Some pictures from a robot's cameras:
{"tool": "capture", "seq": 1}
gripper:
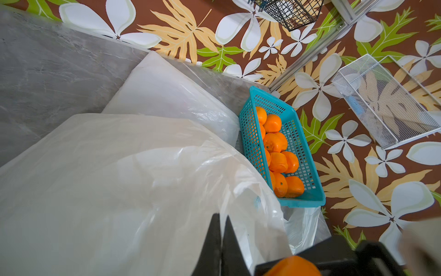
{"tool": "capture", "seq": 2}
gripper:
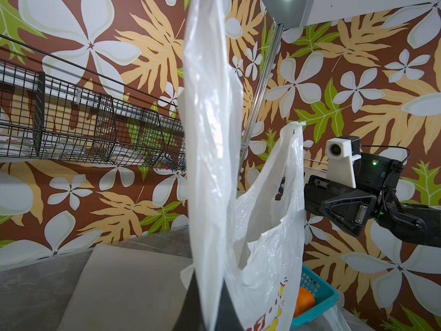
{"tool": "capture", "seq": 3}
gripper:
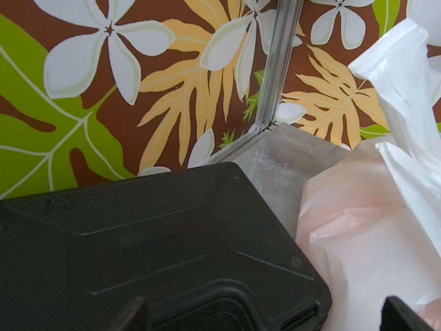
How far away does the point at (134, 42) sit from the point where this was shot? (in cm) 28.6cm.
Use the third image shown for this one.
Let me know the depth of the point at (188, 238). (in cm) 22.4cm.
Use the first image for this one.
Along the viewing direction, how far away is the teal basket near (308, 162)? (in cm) 53.5cm.
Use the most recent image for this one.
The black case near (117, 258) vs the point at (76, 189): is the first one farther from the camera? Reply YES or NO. NO.
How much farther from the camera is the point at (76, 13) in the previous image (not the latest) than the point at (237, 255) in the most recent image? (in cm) 14.4cm.
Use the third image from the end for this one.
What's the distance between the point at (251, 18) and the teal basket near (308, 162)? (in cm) 48.9cm.
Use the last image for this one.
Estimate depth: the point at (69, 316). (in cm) 17.3cm.
